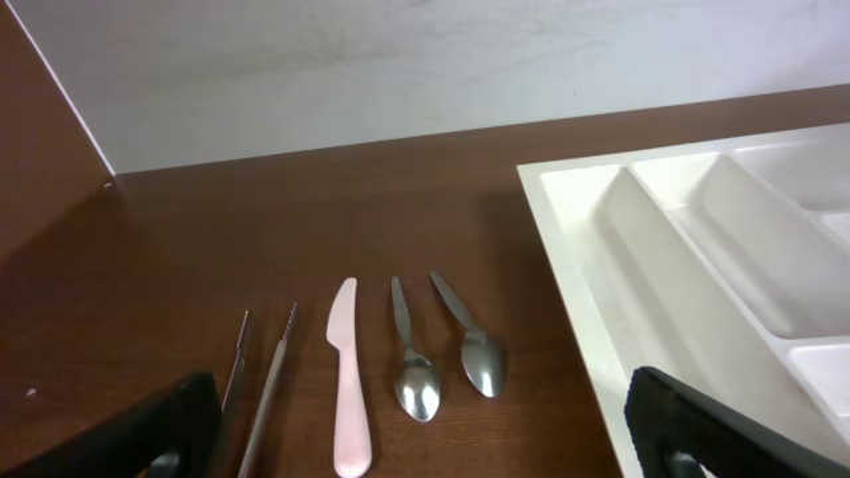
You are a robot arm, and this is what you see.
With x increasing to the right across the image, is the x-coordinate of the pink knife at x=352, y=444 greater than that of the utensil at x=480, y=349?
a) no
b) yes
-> a
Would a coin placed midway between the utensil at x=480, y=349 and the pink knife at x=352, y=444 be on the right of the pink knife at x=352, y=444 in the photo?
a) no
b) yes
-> b
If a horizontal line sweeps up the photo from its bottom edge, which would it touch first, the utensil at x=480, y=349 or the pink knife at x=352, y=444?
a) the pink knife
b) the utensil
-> a
